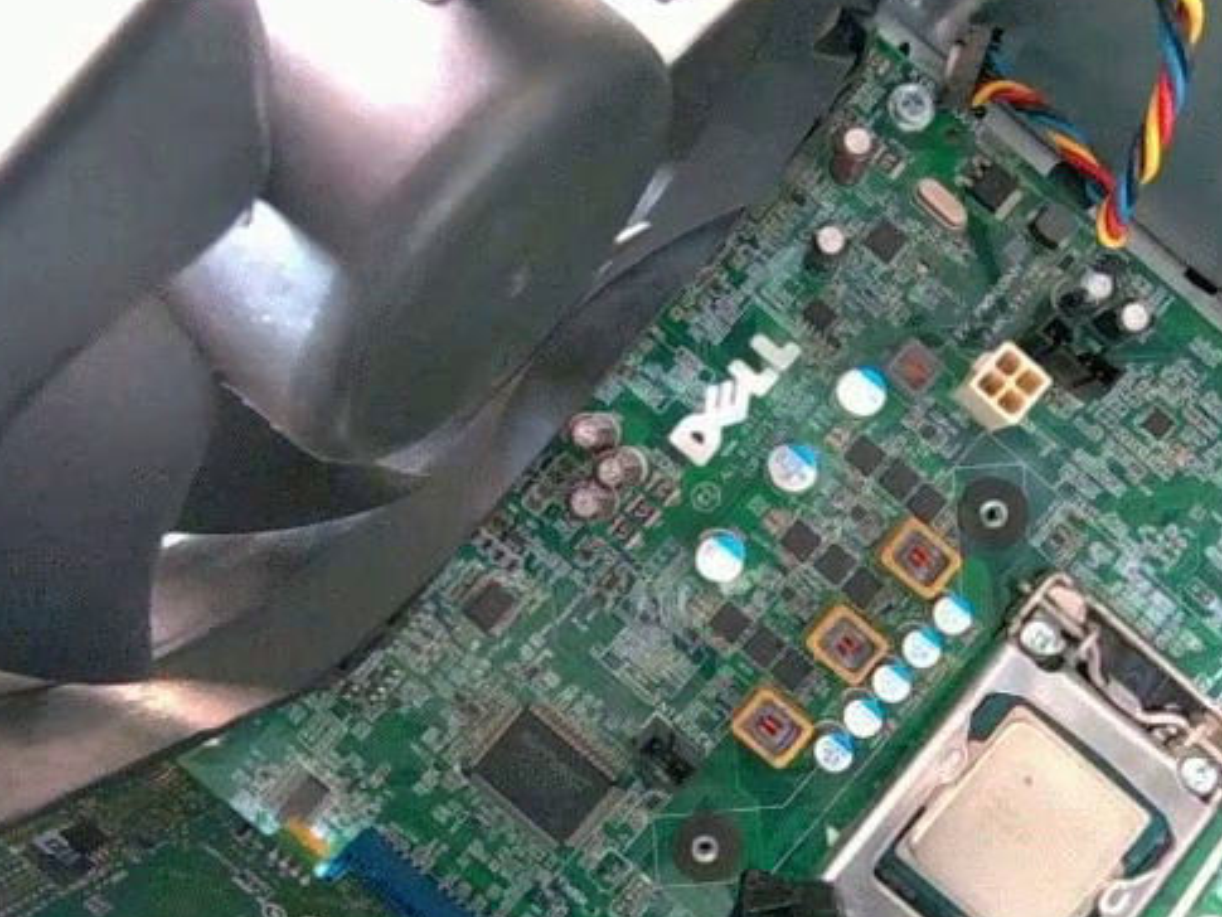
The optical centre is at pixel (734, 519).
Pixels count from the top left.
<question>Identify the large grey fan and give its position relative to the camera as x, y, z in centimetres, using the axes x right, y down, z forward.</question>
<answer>(-2.4, -1.3, 5.6)</answer>
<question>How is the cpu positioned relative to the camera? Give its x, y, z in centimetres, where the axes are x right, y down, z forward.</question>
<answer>(4.8, 4.9, 16.4)</answer>
